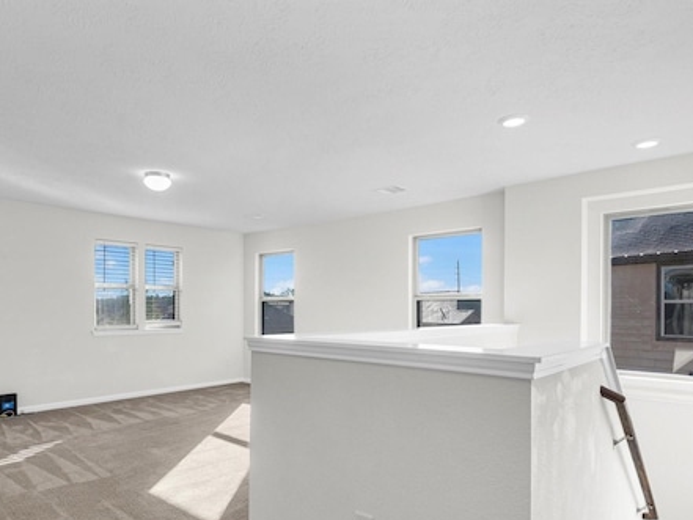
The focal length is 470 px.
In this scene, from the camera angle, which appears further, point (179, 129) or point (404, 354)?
point (179, 129)

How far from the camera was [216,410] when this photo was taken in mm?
5399

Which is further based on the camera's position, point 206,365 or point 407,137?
point 206,365

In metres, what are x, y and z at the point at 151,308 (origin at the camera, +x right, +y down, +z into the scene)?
(-2.80, 0.70, 6.44)

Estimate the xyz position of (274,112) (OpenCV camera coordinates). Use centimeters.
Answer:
(-46, -90, 296)

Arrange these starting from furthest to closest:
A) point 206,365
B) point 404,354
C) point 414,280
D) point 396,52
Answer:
point 206,365
point 414,280
point 396,52
point 404,354

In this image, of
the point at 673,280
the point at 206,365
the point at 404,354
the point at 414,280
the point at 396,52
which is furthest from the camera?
the point at 206,365

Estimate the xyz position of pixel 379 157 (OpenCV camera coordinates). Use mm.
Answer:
(248, -809, 3926)

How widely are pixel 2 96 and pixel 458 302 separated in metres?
4.64

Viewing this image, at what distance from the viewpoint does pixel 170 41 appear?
84.5 inches

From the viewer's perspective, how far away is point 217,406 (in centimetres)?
565

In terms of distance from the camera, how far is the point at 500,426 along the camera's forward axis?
1525mm

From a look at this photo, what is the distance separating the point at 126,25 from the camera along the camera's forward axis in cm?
201

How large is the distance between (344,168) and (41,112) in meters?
2.31

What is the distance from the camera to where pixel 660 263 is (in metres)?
4.26

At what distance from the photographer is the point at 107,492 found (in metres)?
2.93

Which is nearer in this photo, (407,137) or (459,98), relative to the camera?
(459,98)

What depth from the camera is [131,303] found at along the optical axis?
6188 mm

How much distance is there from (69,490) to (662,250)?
5008 mm

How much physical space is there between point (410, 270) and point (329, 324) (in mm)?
1465

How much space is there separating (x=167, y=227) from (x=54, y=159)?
9.68 ft

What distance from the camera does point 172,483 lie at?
3.15 m

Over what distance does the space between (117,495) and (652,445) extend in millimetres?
4089
